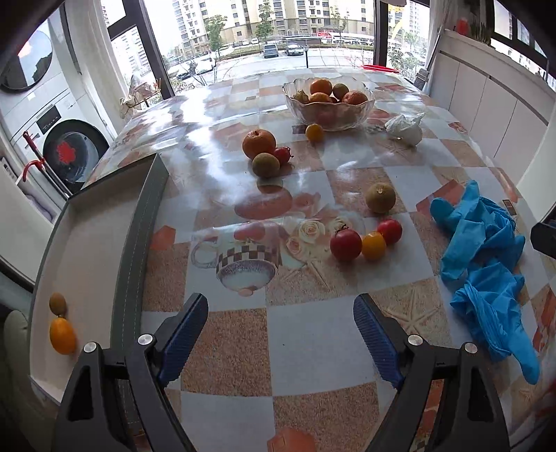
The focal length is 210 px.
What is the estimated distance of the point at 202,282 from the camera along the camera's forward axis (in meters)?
0.157

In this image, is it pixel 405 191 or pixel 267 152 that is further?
pixel 267 152

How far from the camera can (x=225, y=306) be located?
145 mm

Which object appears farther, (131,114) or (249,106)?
(131,114)

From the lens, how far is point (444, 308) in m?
0.119

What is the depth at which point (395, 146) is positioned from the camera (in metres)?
0.221

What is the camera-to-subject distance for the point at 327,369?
0.373 feet

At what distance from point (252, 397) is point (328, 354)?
5.7 centimetres

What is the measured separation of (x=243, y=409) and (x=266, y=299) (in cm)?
7.9

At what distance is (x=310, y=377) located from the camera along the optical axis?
0.112 metres

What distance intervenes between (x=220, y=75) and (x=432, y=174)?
3.481 m

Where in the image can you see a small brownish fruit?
(58, 302)

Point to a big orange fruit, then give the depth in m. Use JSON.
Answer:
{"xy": [259, 143], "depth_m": 0.208}

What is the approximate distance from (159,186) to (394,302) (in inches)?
9.89

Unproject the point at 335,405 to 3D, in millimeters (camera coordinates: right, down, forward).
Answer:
(34, 103, 99)

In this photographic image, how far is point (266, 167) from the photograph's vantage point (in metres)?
0.196

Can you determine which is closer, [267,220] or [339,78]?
[267,220]

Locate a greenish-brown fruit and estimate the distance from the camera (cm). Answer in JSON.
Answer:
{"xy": [379, 198], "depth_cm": 15.5}

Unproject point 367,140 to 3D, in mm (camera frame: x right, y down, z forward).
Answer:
(109, -121, 231)

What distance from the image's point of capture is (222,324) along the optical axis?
0.453 ft

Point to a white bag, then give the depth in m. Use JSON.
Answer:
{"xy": [404, 127], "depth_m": 0.206}
